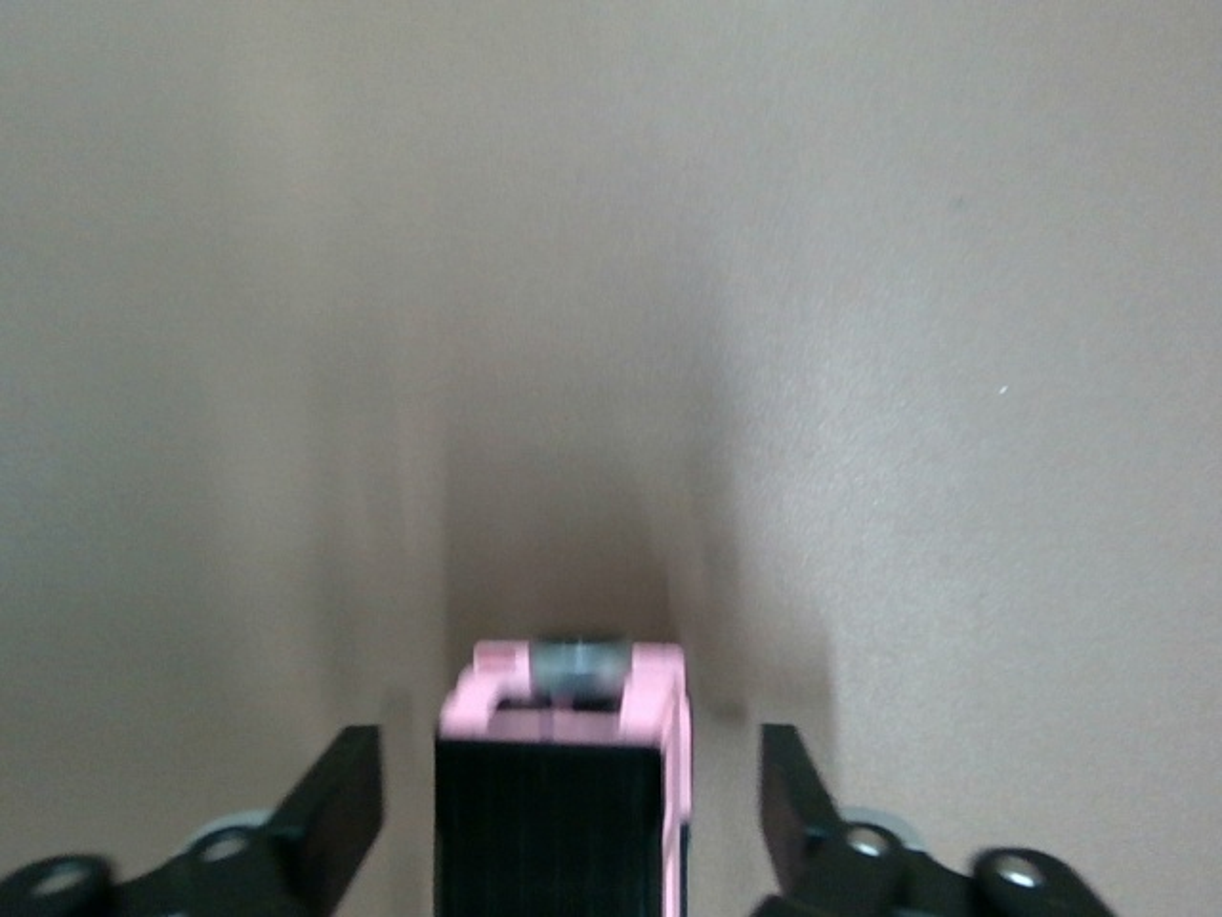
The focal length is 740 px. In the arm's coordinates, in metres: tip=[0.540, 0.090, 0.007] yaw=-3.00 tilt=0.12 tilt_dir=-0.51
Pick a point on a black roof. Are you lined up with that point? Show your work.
Black roof: pixel (554, 826)
Where the gripper would land: (570, 746)
Error right in the image ≈ 0.004 m
Error up in the image ≈ 0.001 m
Image right, in the arm's axes = (cos(yaw), sin(yaw)) = (cos(-3.00), sin(-3.00)) = (-0.990, -0.141)
Image up, in the arm's axes = (-sin(yaw), cos(yaw)) = (0.141, -0.990)
Move = error right * image right + error up * image up = 0.004 * (-0.990, -0.141) + 0.001 * (0.141, -0.990) = (-0.004, -0.002) m
New position = tip + move = (0.540, 0.090) + (-0.004, -0.002) = (0.536, 0.088) m
Distance to move = sqrt((-0.004)^2 + (-0.002)^2) = 0.004 m
Lined up (within 0.02 m)? 0.004 < 0.02, so yes
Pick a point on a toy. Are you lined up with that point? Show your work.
Toy: pixel (566, 772)
Where the gripper would land: (570, 746)
Error right in the image ≈ 0.006 m
Error up in the image ≈ 0.011 m (measured in the arm's xy plane; from this camera angle, the point appears below the landing spot)
Image right, in the arm's axes = (cos(yaw), sin(yaw)) = (cos(-3.00), sin(-3.00)) = (-0.990, -0.141)
Image up, in the arm's axes = (-sin(yaw), cos(yaw)) = (0.141, -0.990)
Move = error right * image right + error up * image up = 0.006 * (-0.990, -0.141) + 0.011 * (0.141, -0.990) = (-0.004, -0.012) m
New position = tip + move = (0.540, 0.090) + (-0.004, -0.012) = (0.536, 0.078) m
Distance to move = sqrt((-0.004)^2 + (-0.012)^2) = 0.013 m
Lined up (within 0.02 m)? 0.013 < 0.02, so yes
